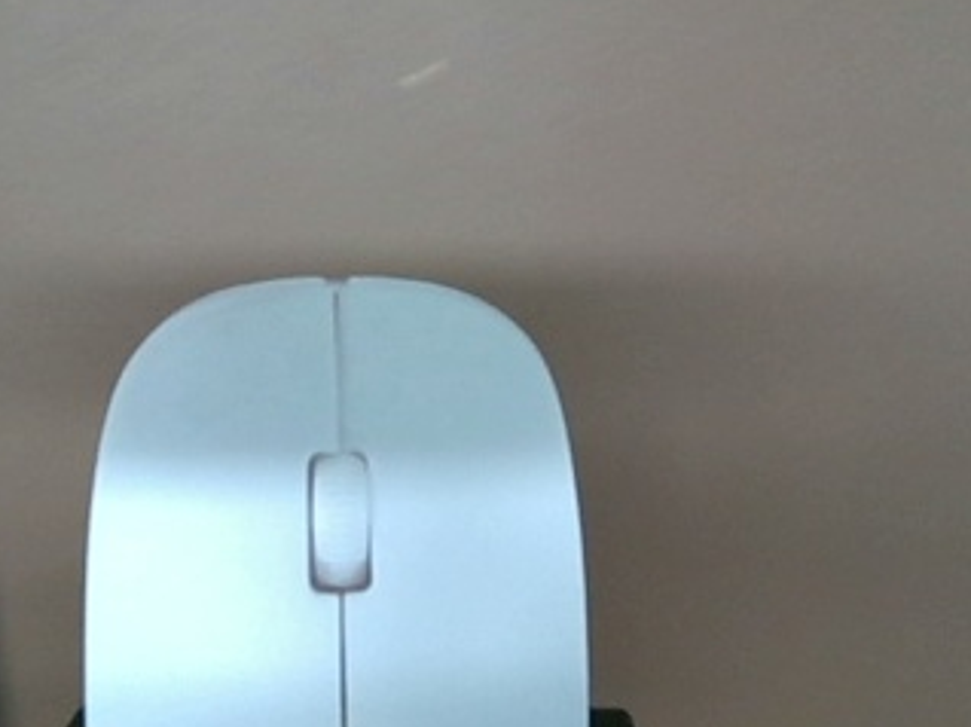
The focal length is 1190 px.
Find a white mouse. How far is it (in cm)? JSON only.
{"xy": [337, 694], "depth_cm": 13.1}
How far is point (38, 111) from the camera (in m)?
0.266
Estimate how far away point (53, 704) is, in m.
0.287
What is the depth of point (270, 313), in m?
0.138
